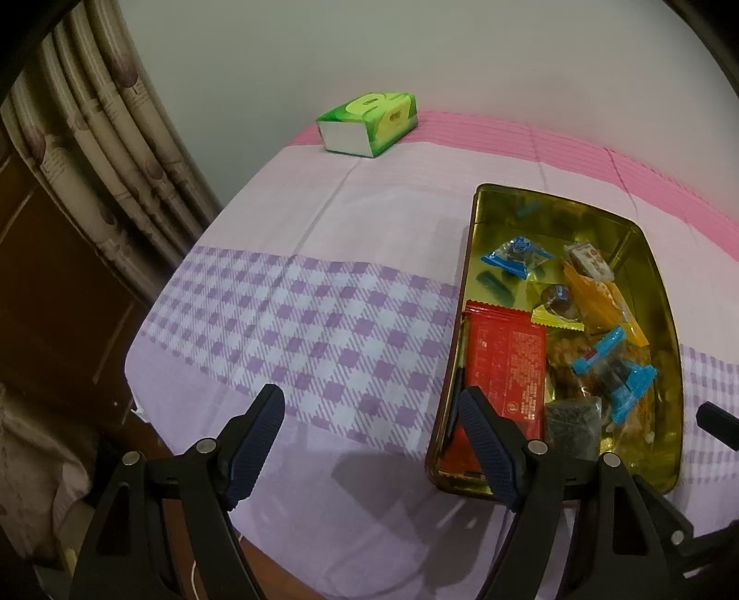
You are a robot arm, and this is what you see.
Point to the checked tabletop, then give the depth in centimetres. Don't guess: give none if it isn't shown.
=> (324, 333), 22.1 centimeters
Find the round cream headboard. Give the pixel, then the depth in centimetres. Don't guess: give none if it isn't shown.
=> none
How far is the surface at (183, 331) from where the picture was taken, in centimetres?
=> That's 25.3 centimeters.
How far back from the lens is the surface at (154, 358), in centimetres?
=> The camera is 24.1 centimeters from the surface at (154, 358).
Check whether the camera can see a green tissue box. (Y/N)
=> Y
